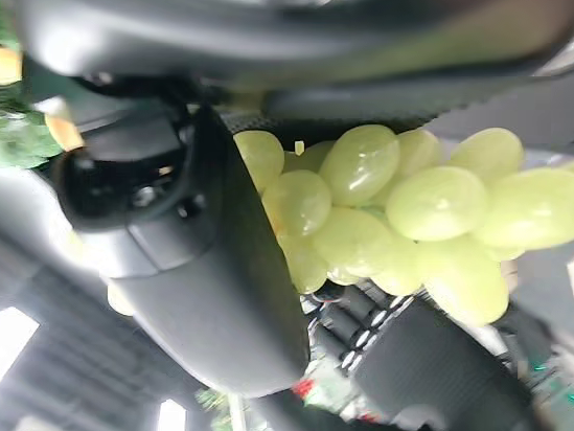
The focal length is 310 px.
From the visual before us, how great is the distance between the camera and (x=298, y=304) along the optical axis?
0.278 feet

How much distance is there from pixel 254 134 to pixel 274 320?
2.36 inches

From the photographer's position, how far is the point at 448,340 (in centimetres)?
21.0

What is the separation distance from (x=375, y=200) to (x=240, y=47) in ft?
0.220

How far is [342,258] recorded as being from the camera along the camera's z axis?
98mm

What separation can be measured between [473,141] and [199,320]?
104 millimetres

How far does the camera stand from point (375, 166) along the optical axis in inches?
3.72

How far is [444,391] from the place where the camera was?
0.197m

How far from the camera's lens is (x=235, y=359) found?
0.072m

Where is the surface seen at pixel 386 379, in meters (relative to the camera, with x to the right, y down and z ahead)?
(0.072, 0.119, 0.221)

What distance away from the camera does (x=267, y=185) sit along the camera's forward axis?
0.106 meters

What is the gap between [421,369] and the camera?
20.7cm

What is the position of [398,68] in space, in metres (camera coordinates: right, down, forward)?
(0.018, -0.023, 0.052)

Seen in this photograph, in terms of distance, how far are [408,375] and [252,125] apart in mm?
201

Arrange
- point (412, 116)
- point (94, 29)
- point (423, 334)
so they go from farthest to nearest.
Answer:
1. point (423, 334)
2. point (412, 116)
3. point (94, 29)

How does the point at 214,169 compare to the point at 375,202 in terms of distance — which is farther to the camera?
the point at 375,202

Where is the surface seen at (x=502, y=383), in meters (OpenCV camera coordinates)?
(0.134, 0.105, 0.190)

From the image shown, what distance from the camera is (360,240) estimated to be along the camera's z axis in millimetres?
97

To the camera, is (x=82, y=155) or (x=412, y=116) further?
(x=412, y=116)

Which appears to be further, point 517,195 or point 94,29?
point 517,195

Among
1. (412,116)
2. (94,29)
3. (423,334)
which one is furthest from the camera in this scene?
(423,334)

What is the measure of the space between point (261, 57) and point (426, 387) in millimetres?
229

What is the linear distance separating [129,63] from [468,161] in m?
0.099
